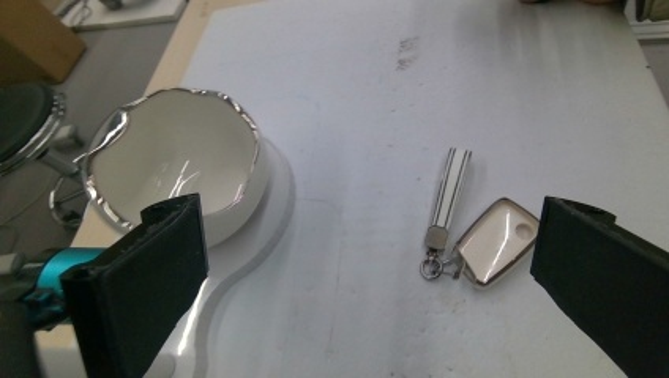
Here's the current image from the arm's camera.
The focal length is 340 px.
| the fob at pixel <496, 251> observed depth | 0.25 metres |
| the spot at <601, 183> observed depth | 0.26 metres |
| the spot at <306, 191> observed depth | 0.32 metres |
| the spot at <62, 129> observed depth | 1.45 metres |
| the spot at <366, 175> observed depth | 0.31 metres |
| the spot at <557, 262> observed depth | 0.09 metres |
